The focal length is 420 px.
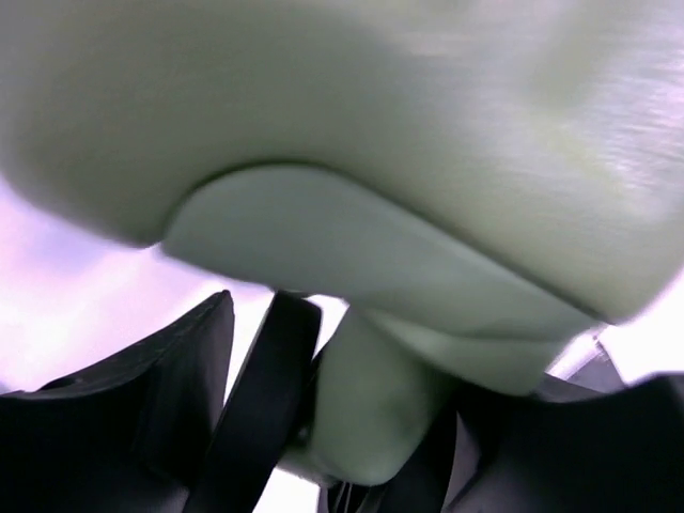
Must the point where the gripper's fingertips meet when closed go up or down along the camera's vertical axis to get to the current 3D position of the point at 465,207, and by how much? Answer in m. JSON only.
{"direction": "up", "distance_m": 0.025}

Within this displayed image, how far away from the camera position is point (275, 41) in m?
0.04

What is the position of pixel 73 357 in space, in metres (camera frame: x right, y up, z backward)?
(-0.180, -0.065, -0.276)

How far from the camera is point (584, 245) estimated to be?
55 millimetres

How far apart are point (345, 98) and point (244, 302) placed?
0.26 m

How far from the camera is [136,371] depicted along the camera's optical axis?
8.3 centimetres

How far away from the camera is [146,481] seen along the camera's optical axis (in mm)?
82

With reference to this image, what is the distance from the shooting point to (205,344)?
0.381 feet

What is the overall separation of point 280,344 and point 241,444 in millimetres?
23

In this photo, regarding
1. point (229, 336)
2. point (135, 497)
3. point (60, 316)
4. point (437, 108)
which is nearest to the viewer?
point (437, 108)

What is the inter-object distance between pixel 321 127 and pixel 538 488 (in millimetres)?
63

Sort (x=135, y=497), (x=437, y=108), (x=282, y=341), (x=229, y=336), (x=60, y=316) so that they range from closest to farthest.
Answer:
(x=437, y=108)
(x=135, y=497)
(x=282, y=341)
(x=229, y=336)
(x=60, y=316)

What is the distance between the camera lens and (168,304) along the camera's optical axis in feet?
0.91

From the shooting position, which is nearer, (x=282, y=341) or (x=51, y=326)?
(x=282, y=341)

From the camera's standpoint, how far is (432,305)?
0.06 m

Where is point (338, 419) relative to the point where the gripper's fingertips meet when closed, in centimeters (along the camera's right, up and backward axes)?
(0.5, -1.6, 6.0)

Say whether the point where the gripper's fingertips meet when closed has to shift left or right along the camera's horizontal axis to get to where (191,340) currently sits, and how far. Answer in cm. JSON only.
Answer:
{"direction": "left", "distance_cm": 3.2}

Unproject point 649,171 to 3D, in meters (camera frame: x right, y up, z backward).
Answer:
(0.036, 0.010, -0.050)

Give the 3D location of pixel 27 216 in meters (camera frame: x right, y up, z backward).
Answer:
(-0.184, 0.025, -0.241)

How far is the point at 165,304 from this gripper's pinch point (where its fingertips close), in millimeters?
171

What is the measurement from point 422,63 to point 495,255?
27mm

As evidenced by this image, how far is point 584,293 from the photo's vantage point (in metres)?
0.06

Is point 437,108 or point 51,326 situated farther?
point 51,326

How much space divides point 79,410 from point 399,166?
57 mm

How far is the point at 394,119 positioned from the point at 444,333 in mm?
35

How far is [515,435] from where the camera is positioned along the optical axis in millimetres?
67

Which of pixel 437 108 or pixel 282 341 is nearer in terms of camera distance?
pixel 437 108
